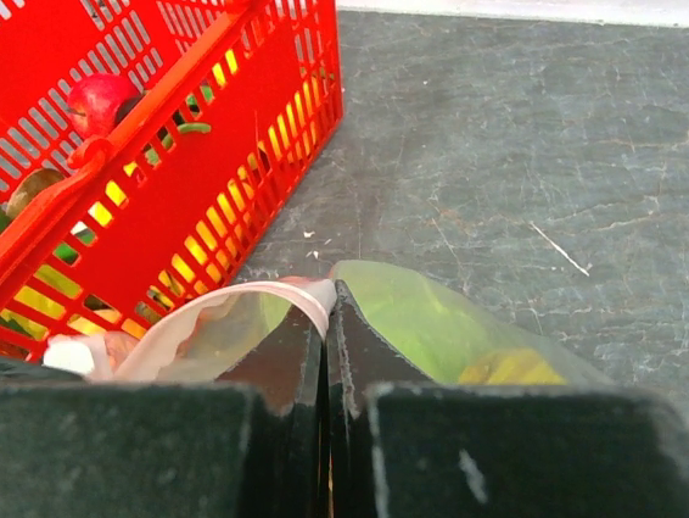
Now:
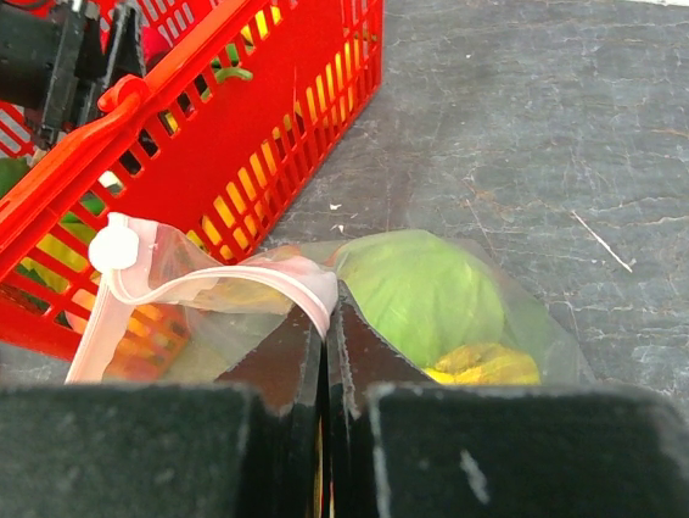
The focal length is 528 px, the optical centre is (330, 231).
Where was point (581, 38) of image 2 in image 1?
[528, 59]
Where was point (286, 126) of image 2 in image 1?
[251, 165]
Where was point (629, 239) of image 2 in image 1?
[585, 245]
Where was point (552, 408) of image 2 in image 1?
on the gripper
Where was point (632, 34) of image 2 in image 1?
[574, 53]
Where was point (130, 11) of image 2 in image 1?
moved
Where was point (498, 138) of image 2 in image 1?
[457, 158]
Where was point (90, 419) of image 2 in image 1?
on the gripper
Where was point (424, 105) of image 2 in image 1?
[386, 131]
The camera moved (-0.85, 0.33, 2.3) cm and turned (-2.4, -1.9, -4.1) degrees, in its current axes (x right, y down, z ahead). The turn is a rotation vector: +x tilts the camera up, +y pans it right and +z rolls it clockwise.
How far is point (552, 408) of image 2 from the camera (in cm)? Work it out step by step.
Match in image 1: it moves with the camera, so can't triangulate
Estimated depth ≈ 3.3 cm
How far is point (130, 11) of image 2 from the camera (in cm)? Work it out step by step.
Match in image 1: it moved, so can't triangulate
Estimated depth ≈ 30.4 cm
